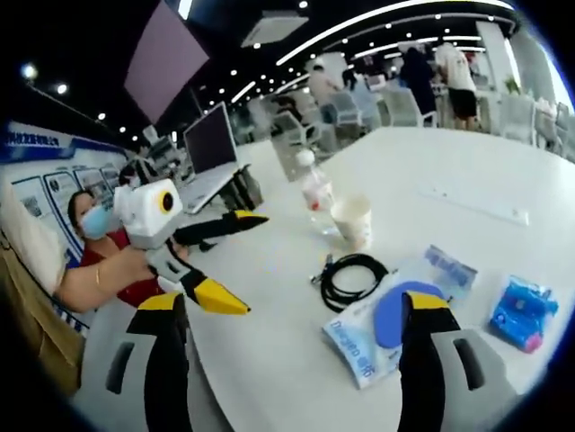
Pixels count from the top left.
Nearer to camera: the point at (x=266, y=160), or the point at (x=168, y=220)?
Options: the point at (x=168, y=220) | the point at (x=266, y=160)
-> the point at (x=168, y=220)
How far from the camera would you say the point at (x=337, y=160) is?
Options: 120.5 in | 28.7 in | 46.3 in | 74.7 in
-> 28.7 in
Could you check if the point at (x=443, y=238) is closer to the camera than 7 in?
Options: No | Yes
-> No
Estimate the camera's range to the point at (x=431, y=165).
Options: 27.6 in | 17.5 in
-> 17.5 in
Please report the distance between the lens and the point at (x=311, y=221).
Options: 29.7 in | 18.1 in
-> 18.1 in
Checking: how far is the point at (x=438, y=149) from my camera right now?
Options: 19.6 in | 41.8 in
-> 19.6 in
